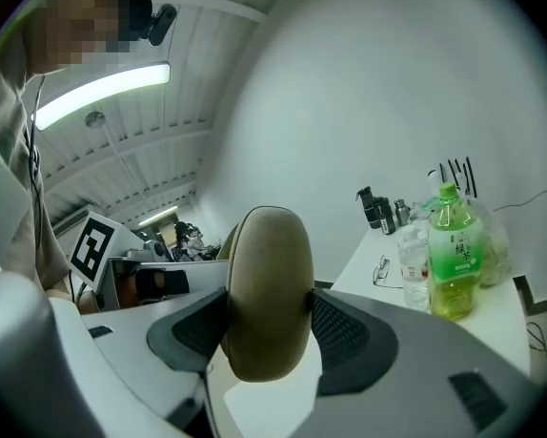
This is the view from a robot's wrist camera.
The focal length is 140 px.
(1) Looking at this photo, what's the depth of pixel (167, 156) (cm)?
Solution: 223.7 cm
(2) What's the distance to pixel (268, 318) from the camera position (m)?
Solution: 0.078 m
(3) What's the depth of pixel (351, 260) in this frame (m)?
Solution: 0.639 m
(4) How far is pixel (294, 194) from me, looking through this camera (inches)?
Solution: 54.4 in
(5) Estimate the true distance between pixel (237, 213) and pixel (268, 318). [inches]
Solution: 100.2 in
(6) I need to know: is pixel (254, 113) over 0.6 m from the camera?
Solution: yes
